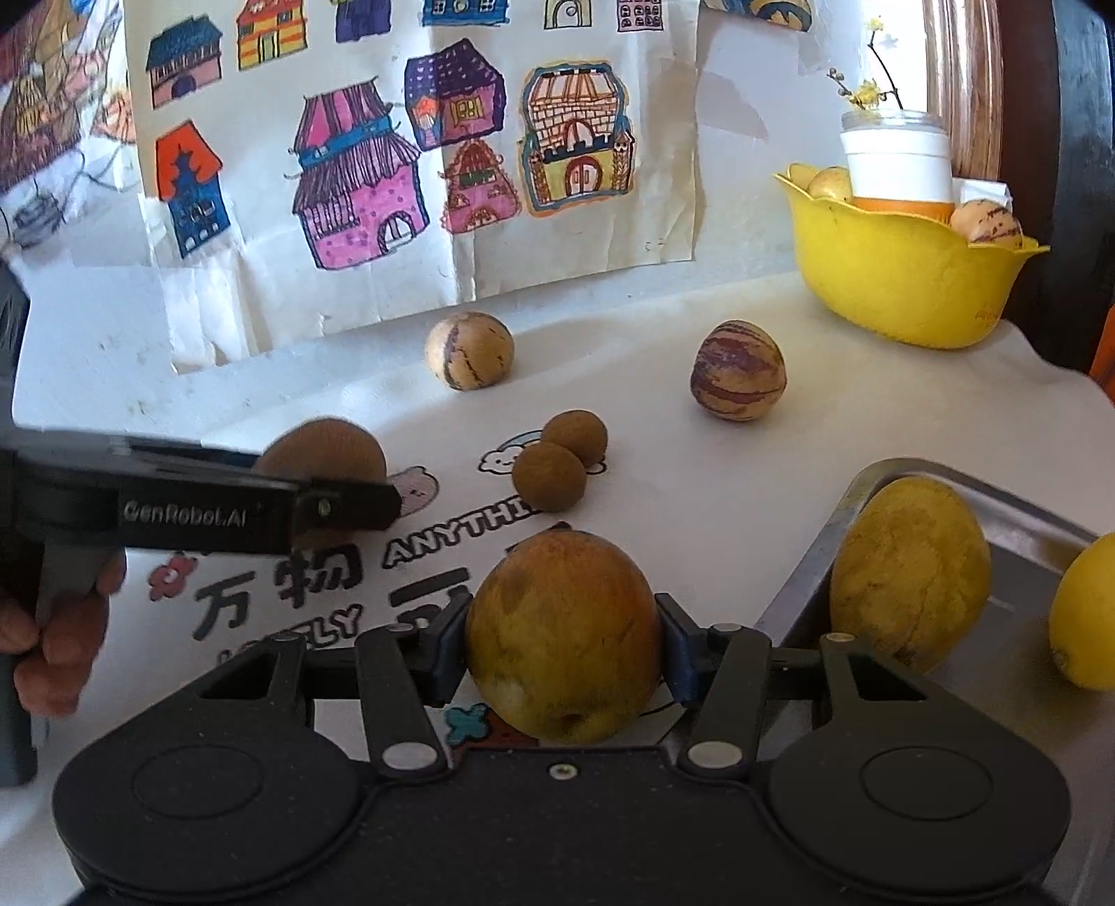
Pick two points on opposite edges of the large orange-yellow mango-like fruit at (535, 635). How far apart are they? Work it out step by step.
Actual span ≈ 4.2 cm
Edge pixels: (466, 635), (660, 635)
Span in the image = 660 - 466 = 194 px
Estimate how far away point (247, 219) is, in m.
0.229
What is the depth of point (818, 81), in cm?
30.0
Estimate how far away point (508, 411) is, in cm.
26.9
